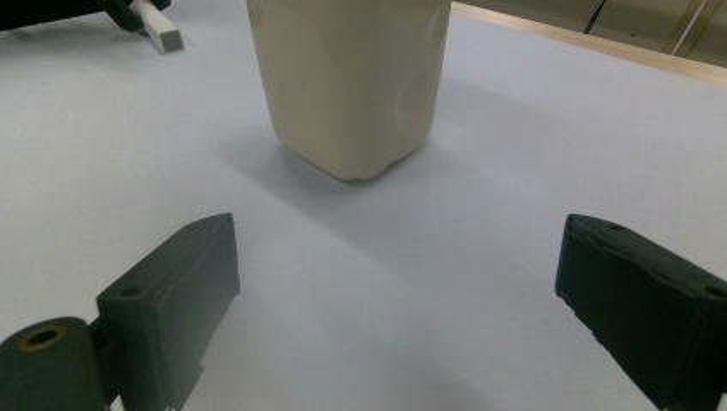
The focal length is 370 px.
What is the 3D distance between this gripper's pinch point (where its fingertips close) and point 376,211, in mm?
86

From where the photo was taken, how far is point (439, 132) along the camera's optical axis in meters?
0.250

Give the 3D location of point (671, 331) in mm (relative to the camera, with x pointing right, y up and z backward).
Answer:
(54, -22, -65)

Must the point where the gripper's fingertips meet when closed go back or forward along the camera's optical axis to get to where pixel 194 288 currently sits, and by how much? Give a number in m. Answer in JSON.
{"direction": "back", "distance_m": 0.040}

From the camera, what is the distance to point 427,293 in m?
0.163

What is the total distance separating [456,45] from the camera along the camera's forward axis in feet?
1.156

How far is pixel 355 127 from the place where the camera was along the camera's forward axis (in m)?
0.180

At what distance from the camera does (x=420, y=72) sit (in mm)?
187

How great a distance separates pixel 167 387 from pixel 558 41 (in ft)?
1.358

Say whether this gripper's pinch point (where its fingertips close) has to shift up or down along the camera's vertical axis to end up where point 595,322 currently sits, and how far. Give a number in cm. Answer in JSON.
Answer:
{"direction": "down", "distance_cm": 2.0}

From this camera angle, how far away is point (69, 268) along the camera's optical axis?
0.173 meters

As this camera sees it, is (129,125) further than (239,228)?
Yes

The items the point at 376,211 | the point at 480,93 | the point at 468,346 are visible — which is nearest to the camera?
the point at 468,346

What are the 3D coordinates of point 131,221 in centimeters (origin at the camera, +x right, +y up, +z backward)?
(-12.1, -0.9, -19.3)

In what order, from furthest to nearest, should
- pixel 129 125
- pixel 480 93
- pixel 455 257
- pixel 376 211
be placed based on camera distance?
pixel 480 93, pixel 129 125, pixel 376 211, pixel 455 257

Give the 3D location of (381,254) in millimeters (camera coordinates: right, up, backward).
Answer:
(9, -24, -178)

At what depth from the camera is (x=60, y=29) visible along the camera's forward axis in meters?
0.389

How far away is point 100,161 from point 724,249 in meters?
0.345

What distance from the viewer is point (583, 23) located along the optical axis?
126.0 cm

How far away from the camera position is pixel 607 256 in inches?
3.06

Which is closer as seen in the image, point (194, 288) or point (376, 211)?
point (194, 288)

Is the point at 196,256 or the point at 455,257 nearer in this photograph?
the point at 196,256

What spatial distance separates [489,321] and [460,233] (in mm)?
48

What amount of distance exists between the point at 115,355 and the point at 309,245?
121mm

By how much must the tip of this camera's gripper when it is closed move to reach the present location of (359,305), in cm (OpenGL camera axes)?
(-1.0, -3.6, -4.6)

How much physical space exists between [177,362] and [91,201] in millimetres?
184

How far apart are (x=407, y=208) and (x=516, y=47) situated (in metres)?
0.244
